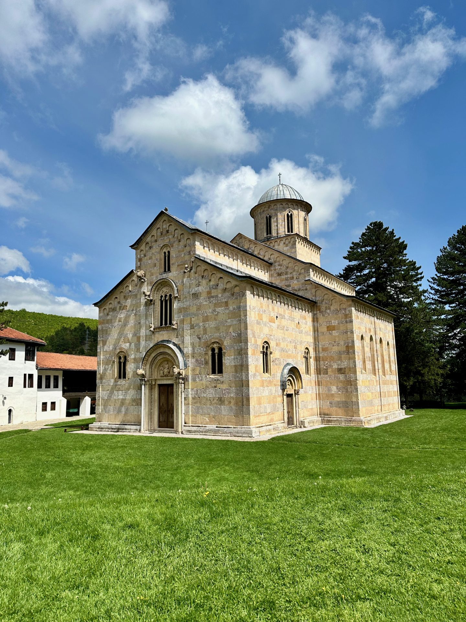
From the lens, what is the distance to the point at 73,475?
12.5 meters

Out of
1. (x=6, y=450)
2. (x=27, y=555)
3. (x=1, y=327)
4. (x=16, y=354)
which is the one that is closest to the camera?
(x=27, y=555)

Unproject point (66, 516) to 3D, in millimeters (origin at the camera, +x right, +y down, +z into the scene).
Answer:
(-3236, 3997, 8016)

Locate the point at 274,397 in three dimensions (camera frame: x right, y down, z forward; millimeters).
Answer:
(2265, 4734, 22641)

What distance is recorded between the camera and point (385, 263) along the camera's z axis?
45.4 meters

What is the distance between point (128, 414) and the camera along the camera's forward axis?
2531cm

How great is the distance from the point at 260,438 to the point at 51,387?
33.0 metres

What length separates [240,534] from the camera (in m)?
7.18

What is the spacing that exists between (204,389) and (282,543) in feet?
51.5

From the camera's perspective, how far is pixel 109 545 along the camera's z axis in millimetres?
6812

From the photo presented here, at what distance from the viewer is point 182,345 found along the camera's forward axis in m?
23.5

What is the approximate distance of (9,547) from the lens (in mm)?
6719

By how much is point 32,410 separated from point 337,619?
4279 centimetres

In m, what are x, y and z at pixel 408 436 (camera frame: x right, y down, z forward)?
(8.50, 6.08, 19.94)

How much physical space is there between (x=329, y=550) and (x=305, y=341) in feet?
66.5

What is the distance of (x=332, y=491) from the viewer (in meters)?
9.49

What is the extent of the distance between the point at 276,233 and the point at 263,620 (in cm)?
3029

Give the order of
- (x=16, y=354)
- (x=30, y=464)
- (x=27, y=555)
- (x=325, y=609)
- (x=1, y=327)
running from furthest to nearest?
(x=16, y=354), (x=1, y=327), (x=30, y=464), (x=27, y=555), (x=325, y=609)

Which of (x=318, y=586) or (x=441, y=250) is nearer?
(x=318, y=586)

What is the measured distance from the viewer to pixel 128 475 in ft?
40.3

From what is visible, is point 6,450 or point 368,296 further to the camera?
point 368,296

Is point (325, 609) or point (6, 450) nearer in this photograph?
point (325, 609)

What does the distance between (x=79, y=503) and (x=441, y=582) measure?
7008 millimetres
